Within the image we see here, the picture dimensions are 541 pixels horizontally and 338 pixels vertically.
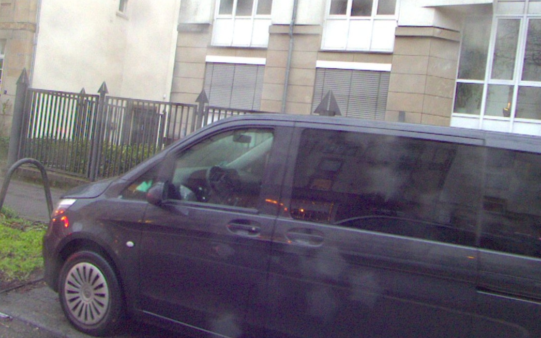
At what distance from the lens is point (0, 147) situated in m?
16.9

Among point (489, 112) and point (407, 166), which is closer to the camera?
point (407, 166)

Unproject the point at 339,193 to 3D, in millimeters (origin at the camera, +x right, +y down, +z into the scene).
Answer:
(417, 140, 3171)

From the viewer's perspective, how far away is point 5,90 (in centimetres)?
2022

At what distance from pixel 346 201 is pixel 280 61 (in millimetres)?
12512

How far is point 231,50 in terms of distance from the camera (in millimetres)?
15864

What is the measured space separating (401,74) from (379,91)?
0.73 meters

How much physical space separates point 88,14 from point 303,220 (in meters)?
22.2

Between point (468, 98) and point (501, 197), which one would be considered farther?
point (468, 98)

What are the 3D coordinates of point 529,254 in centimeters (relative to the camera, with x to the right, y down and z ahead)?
(133, 42, 271)

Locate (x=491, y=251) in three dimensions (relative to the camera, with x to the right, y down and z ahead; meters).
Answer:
(1.17, 0.42, 2.80)

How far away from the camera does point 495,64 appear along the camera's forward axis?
1443 centimetres

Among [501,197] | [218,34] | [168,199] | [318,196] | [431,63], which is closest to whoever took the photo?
[501,197]

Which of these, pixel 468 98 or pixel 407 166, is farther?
pixel 468 98

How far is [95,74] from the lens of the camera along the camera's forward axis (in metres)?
23.4

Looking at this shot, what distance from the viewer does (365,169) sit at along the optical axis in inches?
124

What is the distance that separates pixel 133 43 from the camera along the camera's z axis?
983 inches

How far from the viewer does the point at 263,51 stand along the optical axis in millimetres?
15459

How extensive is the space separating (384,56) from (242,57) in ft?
14.2

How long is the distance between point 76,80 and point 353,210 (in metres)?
21.7

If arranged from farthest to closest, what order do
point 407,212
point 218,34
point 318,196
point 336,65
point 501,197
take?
point 218,34 > point 336,65 > point 318,196 > point 407,212 > point 501,197

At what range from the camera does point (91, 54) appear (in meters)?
23.0

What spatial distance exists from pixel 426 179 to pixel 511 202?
447 mm
